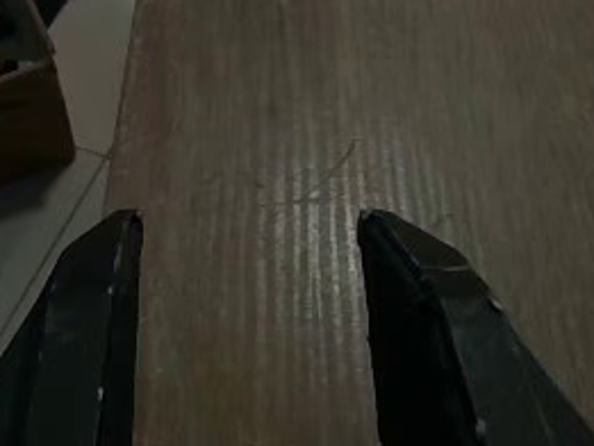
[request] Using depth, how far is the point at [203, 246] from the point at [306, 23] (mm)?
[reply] Approximately 69 millimetres.
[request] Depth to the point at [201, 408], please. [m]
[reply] 0.174 metres, roughly.
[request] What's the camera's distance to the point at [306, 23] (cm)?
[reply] The camera is 22.8 centimetres from the point at [306, 23].
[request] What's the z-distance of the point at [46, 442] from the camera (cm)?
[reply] The point at [46, 442] sits about 7.4 centimetres away.
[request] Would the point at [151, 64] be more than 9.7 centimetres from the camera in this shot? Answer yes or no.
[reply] yes
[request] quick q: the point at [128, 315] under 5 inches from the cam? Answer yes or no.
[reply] yes
